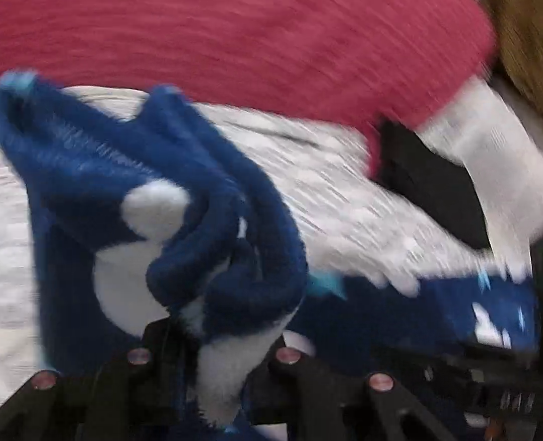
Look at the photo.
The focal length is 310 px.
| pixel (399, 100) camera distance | 60.7 cm |
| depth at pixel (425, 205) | 51.2 cm |
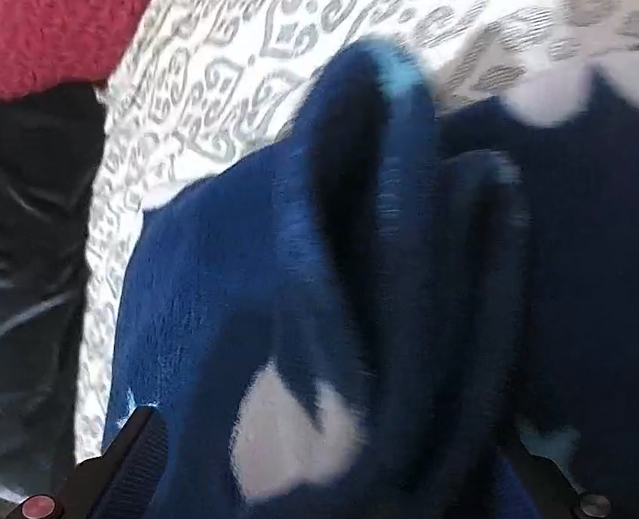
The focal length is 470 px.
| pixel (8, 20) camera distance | 40.9 cm |
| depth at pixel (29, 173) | 52.4 cm |
